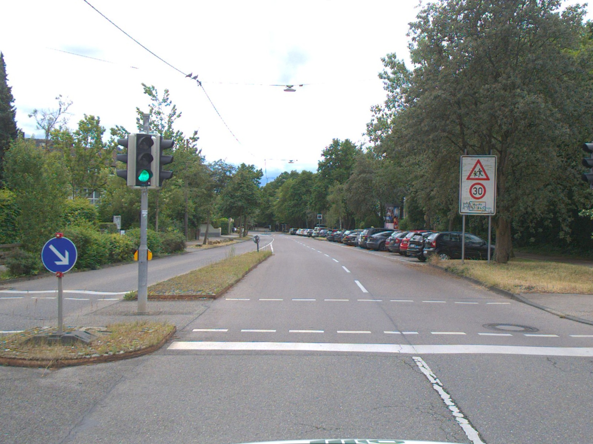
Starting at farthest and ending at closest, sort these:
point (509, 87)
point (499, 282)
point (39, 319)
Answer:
1. point (509, 87)
2. point (499, 282)
3. point (39, 319)

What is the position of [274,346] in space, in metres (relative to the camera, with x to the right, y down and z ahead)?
(-0.27, 1.49, 7.49)

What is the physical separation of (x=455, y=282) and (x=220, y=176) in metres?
32.3

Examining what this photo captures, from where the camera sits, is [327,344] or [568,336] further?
[568,336]

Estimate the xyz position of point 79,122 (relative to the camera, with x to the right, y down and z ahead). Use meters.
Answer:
(-16.95, -7.47, 47.77)

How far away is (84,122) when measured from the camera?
1885 inches

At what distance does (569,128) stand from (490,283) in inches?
257

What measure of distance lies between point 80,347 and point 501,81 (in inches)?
610

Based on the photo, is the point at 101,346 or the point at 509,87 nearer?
the point at 101,346

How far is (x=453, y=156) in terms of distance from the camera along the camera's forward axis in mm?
23684

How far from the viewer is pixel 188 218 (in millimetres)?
56013

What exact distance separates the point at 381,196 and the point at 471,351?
59.7 metres

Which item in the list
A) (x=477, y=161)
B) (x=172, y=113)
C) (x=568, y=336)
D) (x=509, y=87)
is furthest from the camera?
(x=172, y=113)

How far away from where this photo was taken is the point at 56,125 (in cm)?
4814

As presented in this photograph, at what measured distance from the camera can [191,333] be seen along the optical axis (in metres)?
8.51

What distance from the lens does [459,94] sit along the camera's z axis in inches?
778

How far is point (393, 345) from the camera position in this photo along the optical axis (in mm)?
7643

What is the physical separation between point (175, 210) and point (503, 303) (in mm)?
46219

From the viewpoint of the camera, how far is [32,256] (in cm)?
1706

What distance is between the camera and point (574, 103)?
1841 cm

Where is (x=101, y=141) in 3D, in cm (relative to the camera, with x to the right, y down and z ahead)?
(-1518, -595, 4737)

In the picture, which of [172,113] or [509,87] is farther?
[172,113]

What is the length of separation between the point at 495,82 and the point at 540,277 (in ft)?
22.8
